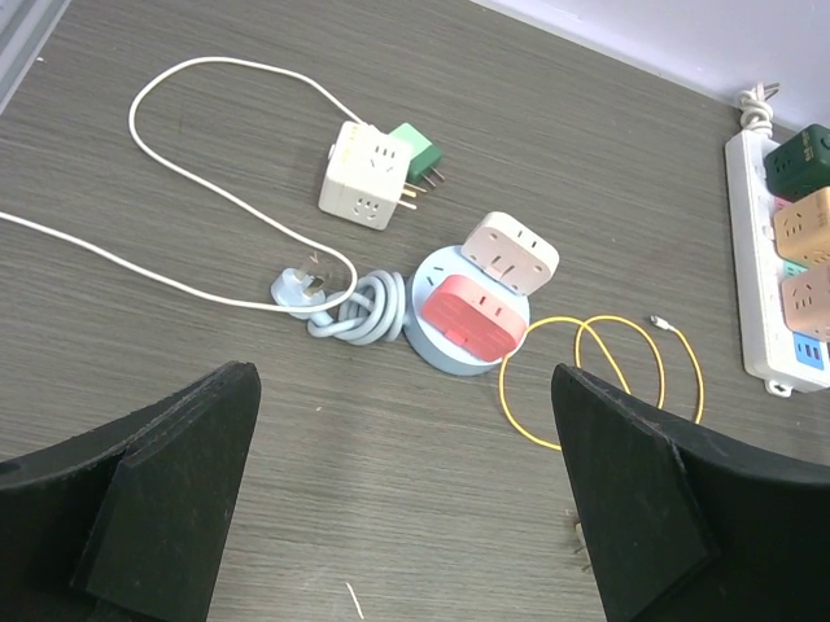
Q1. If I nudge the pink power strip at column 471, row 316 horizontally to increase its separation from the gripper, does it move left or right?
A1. right

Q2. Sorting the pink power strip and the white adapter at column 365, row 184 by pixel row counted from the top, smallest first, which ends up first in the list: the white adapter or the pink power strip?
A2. the white adapter

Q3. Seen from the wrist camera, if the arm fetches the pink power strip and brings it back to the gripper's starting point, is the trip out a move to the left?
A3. no

